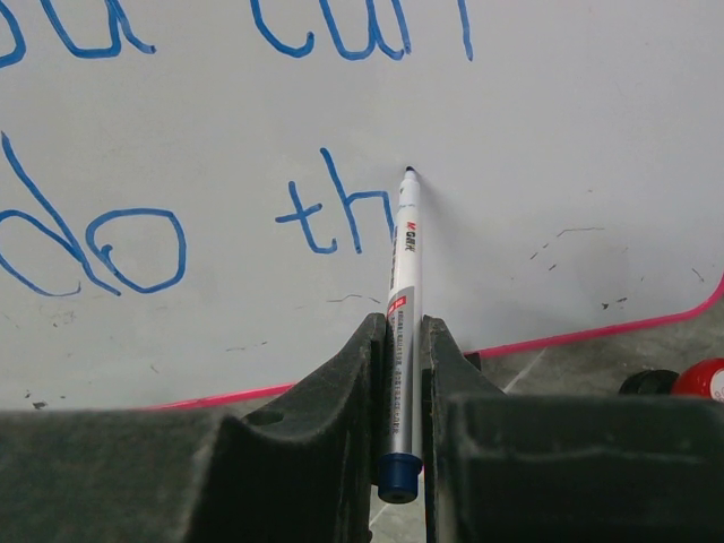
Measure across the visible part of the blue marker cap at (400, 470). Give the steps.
Real span ≈ 1.0 cm
Opposite edges: (399, 504), (401, 453)
Span in pixels = √((401 - 399)² + (504 - 453)²) = 51 px
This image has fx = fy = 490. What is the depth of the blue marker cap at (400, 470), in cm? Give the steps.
Depth = focal length × real span / span in pixels = 490 × 1.0 / 51 = 9.6 cm
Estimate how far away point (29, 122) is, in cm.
16.6
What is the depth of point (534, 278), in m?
0.248
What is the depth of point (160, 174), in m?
0.183
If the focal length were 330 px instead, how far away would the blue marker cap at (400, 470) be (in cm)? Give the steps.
Depth = focal length × real span / span in pixels = 330 × 1.0 / 51 = 6.5 cm
